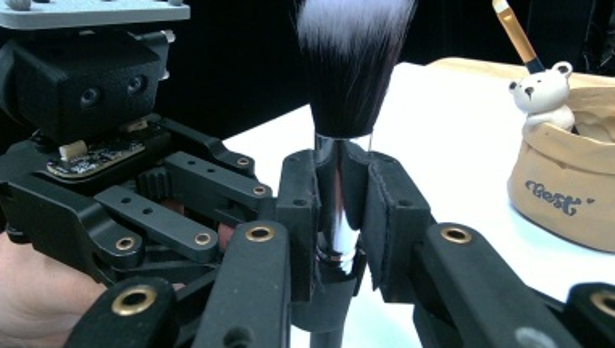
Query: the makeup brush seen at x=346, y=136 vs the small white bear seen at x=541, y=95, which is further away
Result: The small white bear.
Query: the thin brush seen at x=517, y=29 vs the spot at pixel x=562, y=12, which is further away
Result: The spot at pixel x=562, y=12.
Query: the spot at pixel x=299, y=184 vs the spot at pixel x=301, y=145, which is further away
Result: The spot at pixel x=301, y=145.
